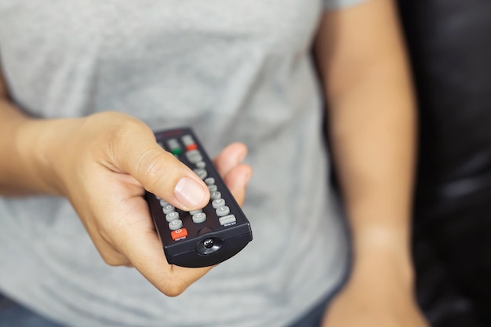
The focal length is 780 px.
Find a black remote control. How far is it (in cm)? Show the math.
Pixel: (205, 223)
Endpoints: (178, 128), (211, 265)
Apparent span = sqrt((211 - 178)^2 + (265 - 128)^2) = 141 px
Real span: about 9.0 cm
Depth = focal length * real span / apparent span = 780 * 9.0 / 141 = 49.8 cm
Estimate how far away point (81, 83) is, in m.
0.62
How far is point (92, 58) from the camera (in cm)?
60.0
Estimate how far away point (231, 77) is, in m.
0.65
